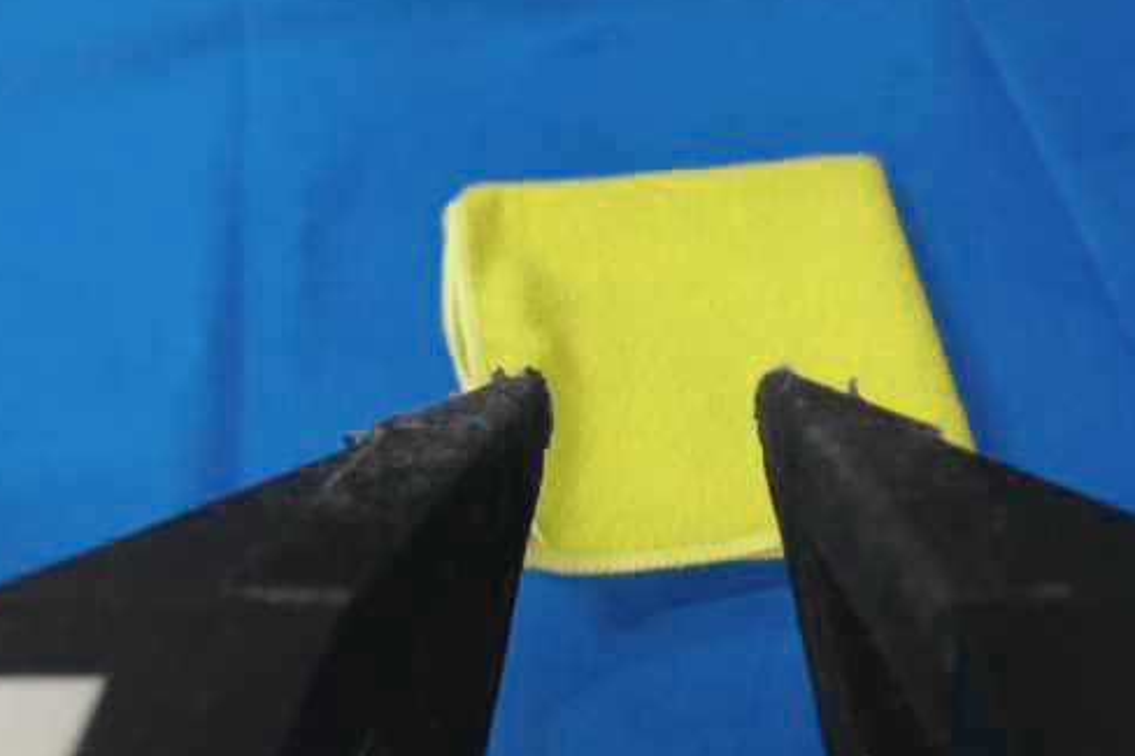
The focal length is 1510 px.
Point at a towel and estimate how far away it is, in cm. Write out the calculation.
Position in the image: (659, 289)
Endpoints: (464, 386), (941, 342)
Span in pixels = sqrt((941 - 464)**2 + (386 - 342)**2) = 479 px
Physical span ~ 14.5 cm
Distance from the camera = focal length * physical span / span in pixels = 1510 * 14.5 / 479 = 45.7 cm
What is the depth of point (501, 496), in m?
0.13
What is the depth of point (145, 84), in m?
0.58
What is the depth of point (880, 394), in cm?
44.4
